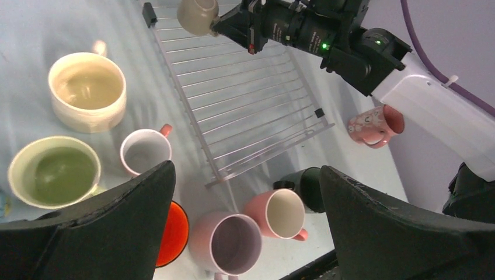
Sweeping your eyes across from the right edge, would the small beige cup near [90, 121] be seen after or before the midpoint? After
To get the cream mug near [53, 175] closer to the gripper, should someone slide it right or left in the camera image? Right
